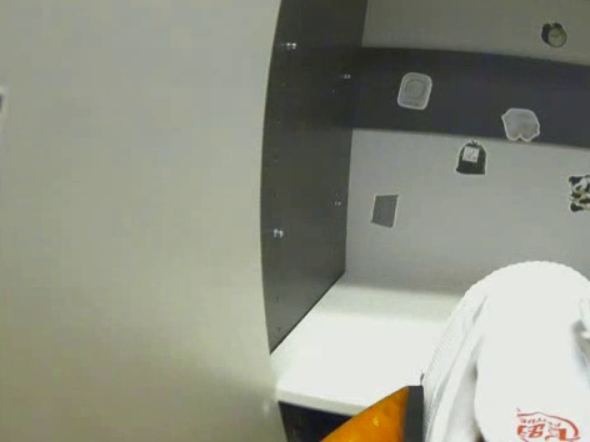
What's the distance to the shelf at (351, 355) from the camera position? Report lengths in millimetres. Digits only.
321
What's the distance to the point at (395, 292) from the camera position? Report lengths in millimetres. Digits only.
453
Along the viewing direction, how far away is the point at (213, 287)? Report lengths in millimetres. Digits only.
206
